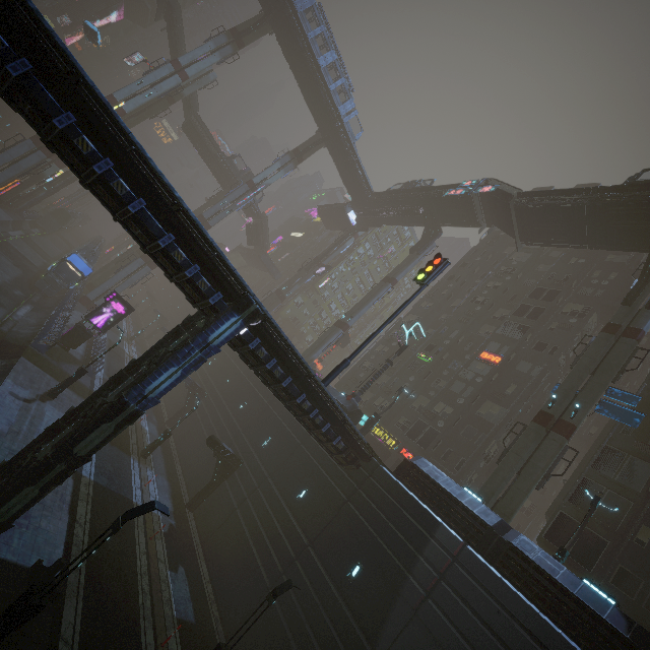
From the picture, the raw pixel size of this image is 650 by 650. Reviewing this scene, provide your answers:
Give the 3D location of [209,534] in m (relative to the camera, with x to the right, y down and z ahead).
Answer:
(-7.85, 14.29, 22.14)

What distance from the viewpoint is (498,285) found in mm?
40562

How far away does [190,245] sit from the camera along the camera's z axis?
461 inches

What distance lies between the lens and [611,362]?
21875 millimetres

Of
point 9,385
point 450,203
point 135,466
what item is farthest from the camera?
point 450,203

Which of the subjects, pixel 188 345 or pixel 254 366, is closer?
pixel 188 345

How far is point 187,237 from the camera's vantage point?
11.5m

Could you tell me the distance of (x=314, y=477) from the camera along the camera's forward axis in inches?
835

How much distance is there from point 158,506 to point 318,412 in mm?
9718

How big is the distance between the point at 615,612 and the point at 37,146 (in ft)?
186

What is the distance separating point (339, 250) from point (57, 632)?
2155 inches

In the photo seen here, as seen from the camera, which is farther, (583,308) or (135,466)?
(583,308)

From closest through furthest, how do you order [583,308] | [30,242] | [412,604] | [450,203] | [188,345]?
[188,345], [412,604], [583,308], [450,203], [30,242]

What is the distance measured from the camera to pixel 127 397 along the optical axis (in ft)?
39.6

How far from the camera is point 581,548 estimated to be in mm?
20109

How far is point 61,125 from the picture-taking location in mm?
9195

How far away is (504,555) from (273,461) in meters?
15.2

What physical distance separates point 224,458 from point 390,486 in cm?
1266

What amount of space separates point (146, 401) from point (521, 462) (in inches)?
847

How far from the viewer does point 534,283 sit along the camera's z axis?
1565 inches

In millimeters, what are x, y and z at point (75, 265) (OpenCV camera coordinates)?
(-26780, -6381, 34906)

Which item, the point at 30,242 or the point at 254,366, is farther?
the point at 30,242

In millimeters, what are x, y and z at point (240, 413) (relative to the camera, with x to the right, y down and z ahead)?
(-7902, 8280, 30281)
